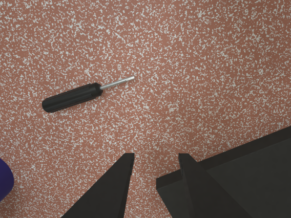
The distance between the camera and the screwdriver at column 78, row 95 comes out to 204 mm.
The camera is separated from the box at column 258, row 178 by 223 mm.
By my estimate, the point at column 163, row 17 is 190 mm from the camera.
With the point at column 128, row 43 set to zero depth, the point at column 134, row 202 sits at 71 mm.
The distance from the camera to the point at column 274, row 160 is 213 mm.
